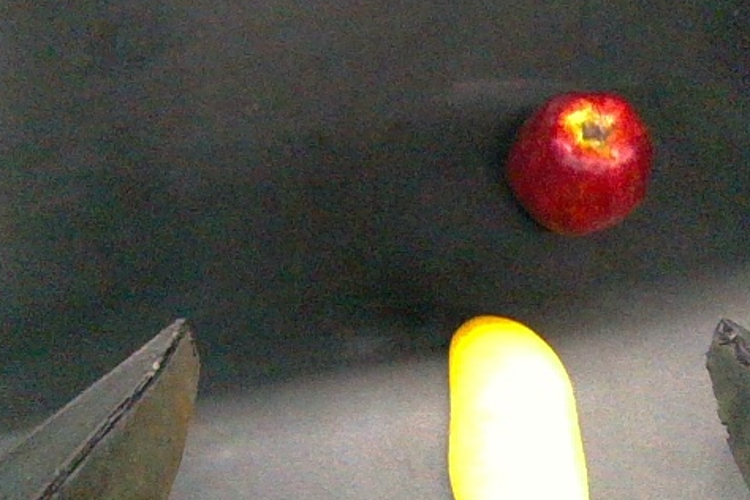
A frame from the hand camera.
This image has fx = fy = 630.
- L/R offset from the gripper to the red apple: Right 8.5cm
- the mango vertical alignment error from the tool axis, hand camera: Down 16.2cm
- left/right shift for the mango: Right 4.9cm
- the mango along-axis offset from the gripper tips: 10.9cm
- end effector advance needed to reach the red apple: 19.8cm
